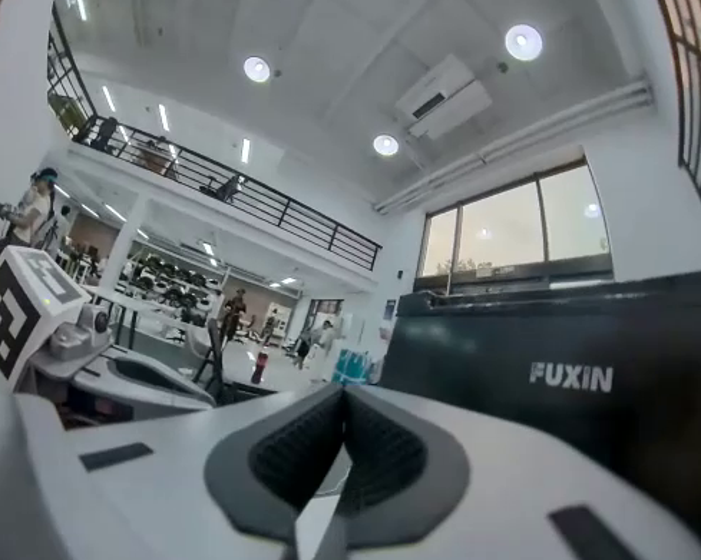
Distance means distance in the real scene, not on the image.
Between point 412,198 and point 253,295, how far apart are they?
690.5 cm

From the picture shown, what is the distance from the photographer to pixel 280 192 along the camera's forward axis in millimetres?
4642

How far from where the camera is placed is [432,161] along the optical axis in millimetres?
5075

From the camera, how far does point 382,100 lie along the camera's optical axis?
413.3 cm

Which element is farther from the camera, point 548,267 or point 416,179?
point 416,179

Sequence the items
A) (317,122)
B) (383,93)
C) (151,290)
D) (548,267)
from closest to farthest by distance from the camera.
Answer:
(548,267)
(151,290)
(383,93)
(317,122)

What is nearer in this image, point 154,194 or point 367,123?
point 154,194

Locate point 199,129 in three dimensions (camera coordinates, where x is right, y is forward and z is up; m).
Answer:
(-4.656, 5.074, 4.691)

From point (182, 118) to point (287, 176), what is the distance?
4.19 metres

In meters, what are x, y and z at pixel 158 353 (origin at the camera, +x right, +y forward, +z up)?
(-3.000, 2.621, -1.155)

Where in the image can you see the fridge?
(618,404)

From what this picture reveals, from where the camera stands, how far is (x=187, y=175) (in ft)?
13.32

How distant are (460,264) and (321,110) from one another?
5.09 metres

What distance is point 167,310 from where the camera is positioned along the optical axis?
3434 millimetres

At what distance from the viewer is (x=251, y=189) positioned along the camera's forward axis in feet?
14.79

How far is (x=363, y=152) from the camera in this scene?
226.15 inches

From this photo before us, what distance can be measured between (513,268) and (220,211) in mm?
5420

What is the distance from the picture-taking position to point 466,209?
449.7 cm
